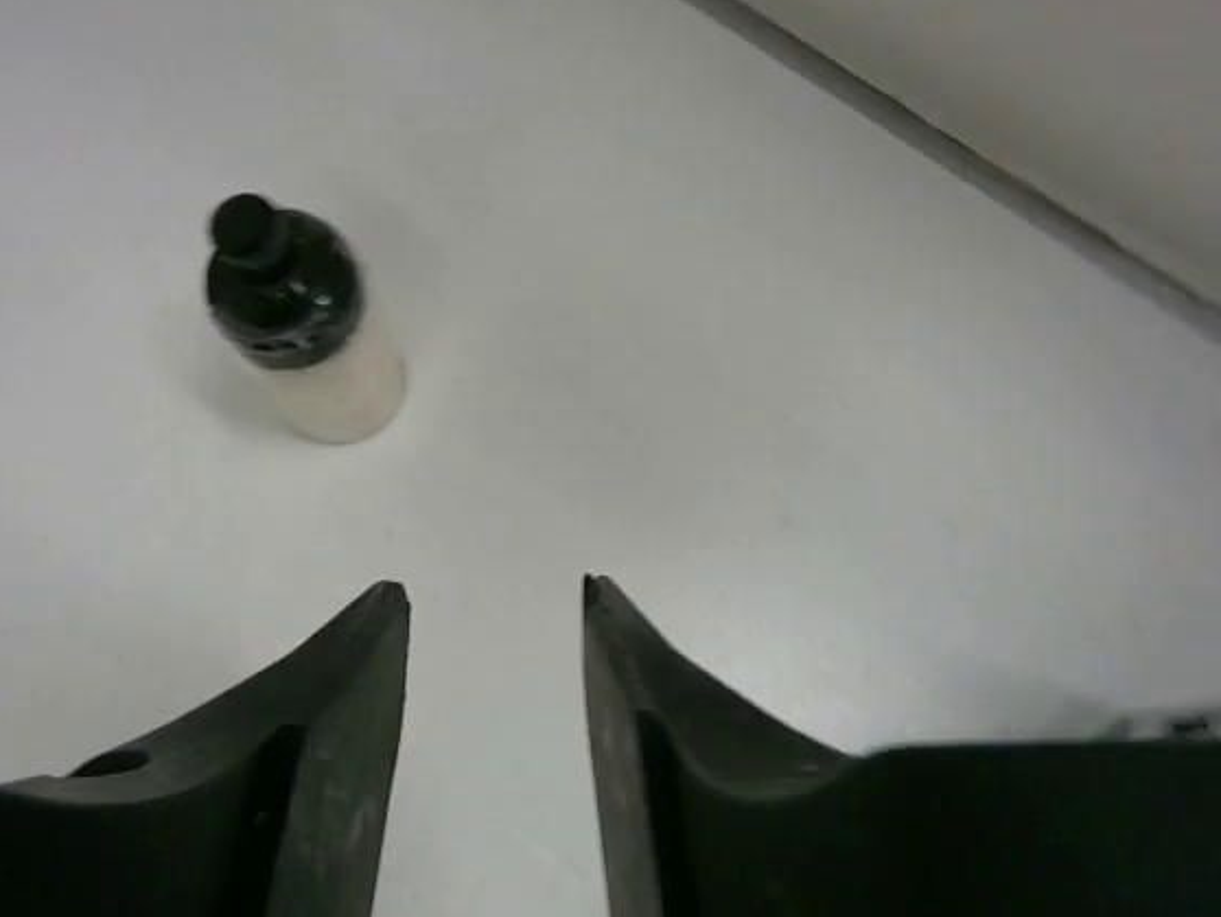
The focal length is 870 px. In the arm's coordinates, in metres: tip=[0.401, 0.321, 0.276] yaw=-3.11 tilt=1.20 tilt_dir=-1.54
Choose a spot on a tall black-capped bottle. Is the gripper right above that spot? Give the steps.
Tall black-capped bottle: pixel (285, 287)
Going straight down, the gripper lands at: (520, 710)
Gap right in the picture ≈ -0.080 m
Gap up in the picture ≈ 0.136 m
Picture right, in the arm's axes = (cos(yaw), sin(yaw)) = (cos(-3.11), sin(-3.11)) = (-1.000, -0.032)
Picture up, in the arm's axes = (-sin(yaw), cos(yaw)) = (0.032, -1.000)
Move = gap right · picture right + gap up · picture up = -0.080 · (-1.000, -0.032) + 0.136 · (0.032, -1.000) = (0.084, -0.133) m
Goal = tip + move = (0.401, 0.321) + (0.084, -0.133) = (0.485, 0.188) m
Length of the move = √(0.084² + (-0.133)²) = 0.157 m
Lined up (within 0.02 m)? 0.157 ≥ 0.02, so no
